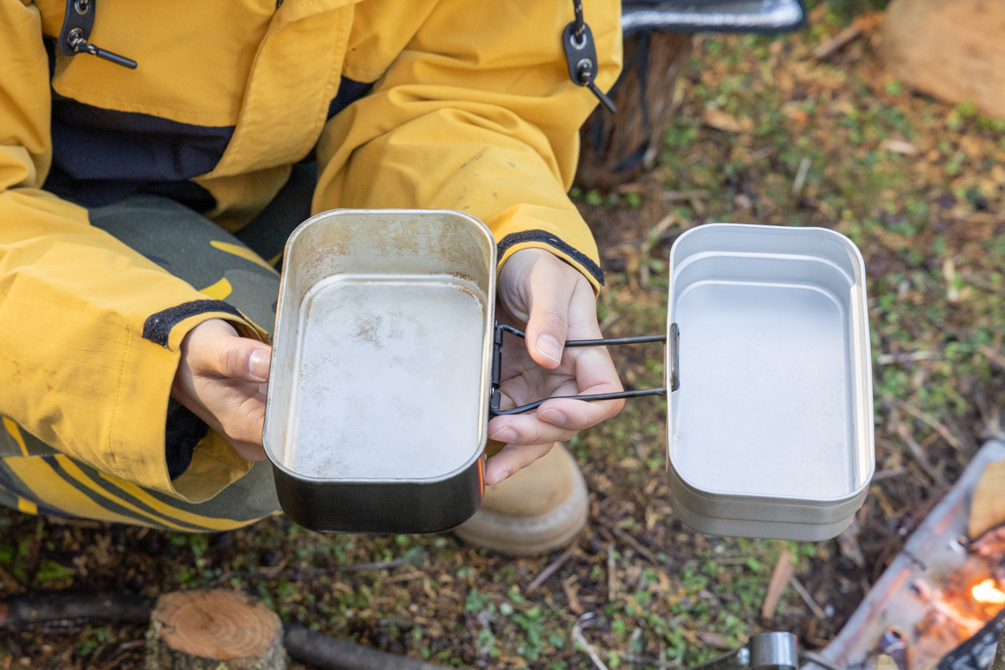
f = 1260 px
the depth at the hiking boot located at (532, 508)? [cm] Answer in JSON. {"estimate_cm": 82.6}
